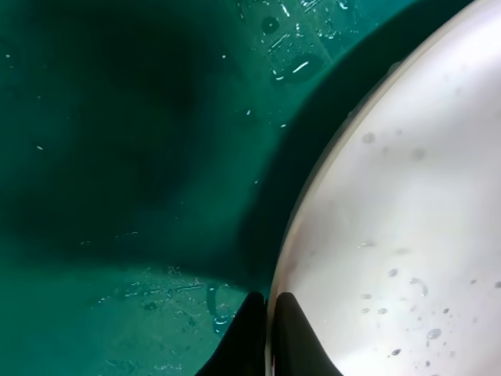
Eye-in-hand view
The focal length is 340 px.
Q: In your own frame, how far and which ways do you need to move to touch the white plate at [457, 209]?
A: Right: 62 mm / up: 18 mm / forward: 25 mm
